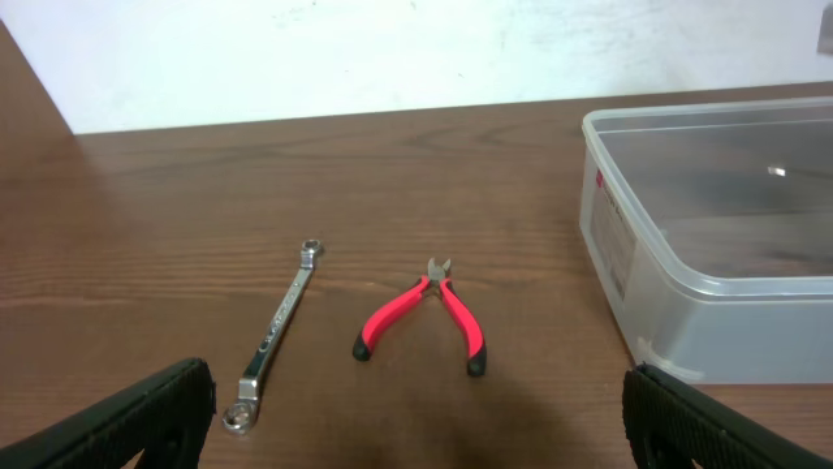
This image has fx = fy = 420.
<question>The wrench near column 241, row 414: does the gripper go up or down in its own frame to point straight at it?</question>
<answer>Down.</answer>
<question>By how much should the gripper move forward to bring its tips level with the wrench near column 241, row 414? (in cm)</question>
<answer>Approx. 11.0 centimetres.</answer>
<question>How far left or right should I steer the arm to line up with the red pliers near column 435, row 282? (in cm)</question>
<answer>1.3 centimetres to the right.</answer>
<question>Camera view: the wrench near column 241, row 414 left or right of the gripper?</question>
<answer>Left.</answer>
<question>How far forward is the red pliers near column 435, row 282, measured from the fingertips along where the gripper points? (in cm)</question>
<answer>Approx. 20.8 centimetres.</answer>
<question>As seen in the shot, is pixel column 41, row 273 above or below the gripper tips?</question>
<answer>Above.</answer>
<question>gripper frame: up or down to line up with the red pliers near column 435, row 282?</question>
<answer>Down.</answer>
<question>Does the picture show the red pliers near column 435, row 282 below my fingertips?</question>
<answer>No.</answer>
